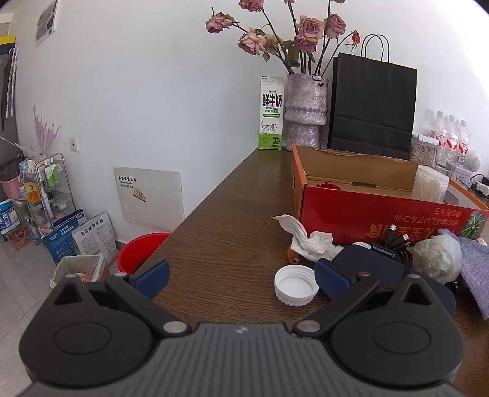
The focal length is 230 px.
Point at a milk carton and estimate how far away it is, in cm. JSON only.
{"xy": [271, 113], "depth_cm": 65.1}
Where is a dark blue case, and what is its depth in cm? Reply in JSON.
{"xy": [376, 263], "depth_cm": 18.1}
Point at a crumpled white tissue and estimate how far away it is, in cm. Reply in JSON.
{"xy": [306, 238], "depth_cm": 22.9}
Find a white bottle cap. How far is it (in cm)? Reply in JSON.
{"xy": [295, 285], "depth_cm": 18.7}
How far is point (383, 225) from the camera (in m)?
0.235
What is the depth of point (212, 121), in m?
0.820
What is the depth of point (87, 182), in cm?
119.3
